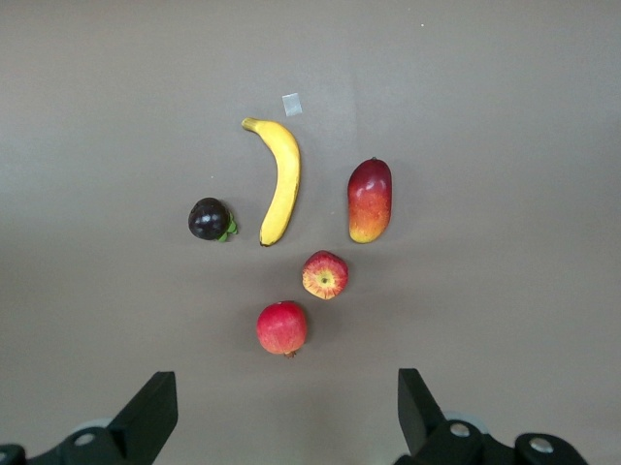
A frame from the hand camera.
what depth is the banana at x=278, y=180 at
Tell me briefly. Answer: The camera is 21.5 inches from the banana at x=278, y=180.
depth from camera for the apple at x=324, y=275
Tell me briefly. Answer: That's 21.3 inches.
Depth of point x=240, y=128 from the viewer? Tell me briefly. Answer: Its depth is about 22.2 inches.
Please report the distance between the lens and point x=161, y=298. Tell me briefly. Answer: It's roughly 24.3 inches from the lens.
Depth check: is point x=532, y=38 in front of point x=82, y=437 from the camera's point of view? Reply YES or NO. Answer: NO
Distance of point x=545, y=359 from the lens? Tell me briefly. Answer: It's roughly 24.1 inches from the lens.
